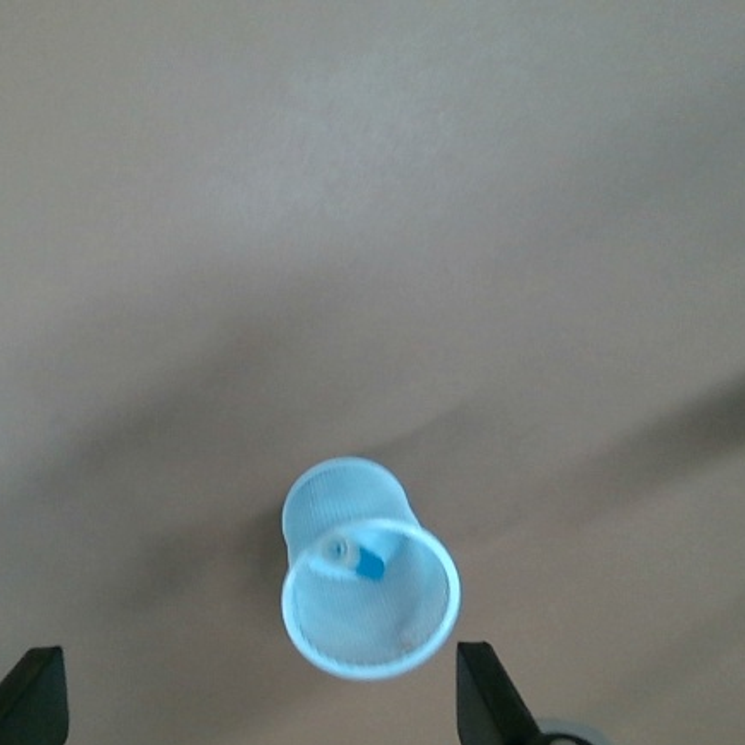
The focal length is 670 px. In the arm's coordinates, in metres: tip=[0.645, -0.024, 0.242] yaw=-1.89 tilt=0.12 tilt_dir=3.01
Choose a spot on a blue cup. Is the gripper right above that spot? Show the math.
Blue cup: pixel (372, 591)
Where the gripper would land: (273, 416)
Offset right in the picture: about 0.060 m
Offset up in the picture: about -0.111 m
Picture right, in the arm's axes = (cos(yaw), sin(yaw)) = (cos(-1.89), sin(-1.89)) = (-0.314, -0.949)
Picture up, in the arm's axes = (-sin(yaw), cos(yaw)) = (0.949, -0.314)
Move = offset right * picture right + offset up * picture up = 0.060 * (-0.314, -0.949) + (-0.111) * (0.949, -0.314) = (-0.124, -0.022) m
Target = tip + move = (0.645, -0.024) + (-0.124, -0.022) = (0.521, -0.046) m
Length of the move = sqrt((-0.124)^2 + (-0.022)^2) = 0.126 m
Lined up (within 0.02 m)? 0.126 >= 0.02, so no
